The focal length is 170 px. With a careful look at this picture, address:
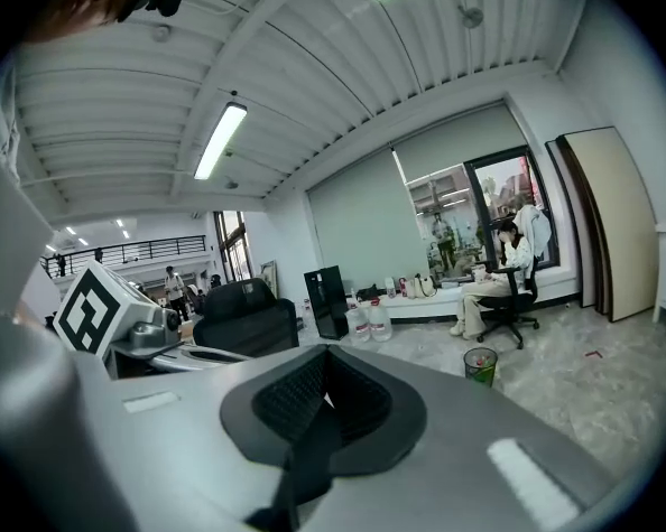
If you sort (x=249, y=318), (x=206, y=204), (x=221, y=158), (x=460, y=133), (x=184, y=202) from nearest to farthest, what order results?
1. (x=249, y=318)
2. (x=460, y=133)
3. (x=221, y=158)
4. (x=184, y=202)
5. (x=206, y=204)

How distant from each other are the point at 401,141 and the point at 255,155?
221.9 cm

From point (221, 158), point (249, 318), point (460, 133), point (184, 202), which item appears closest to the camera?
point (249, 318)

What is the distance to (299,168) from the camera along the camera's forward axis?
2845 millimetres

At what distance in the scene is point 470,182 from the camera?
67.34 inches

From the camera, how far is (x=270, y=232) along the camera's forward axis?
3886 millimetres

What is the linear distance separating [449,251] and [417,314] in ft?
3.239

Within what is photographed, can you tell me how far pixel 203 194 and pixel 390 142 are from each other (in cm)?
339.4

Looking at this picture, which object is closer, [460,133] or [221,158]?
[460,133]

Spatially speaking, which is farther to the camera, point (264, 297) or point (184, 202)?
point (184, 202)

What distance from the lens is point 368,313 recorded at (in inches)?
85.55

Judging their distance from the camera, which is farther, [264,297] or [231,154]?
[231,154]

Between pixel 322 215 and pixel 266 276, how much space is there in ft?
7.269

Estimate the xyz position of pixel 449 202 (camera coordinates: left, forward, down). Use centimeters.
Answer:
(-157.7, 194.7, -86.2)

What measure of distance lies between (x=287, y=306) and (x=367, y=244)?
2068 millimetres

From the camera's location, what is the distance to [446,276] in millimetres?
2143

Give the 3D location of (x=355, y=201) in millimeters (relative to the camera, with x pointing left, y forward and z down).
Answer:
(-383, 2689, -1085)

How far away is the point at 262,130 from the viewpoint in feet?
5.637

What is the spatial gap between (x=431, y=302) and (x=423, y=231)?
3.312 feet

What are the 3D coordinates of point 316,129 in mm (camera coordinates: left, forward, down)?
(230, 1992, -1938)

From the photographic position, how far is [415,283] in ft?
7.161

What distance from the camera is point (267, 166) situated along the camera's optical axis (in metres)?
2.535

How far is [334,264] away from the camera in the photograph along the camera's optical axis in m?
3.163
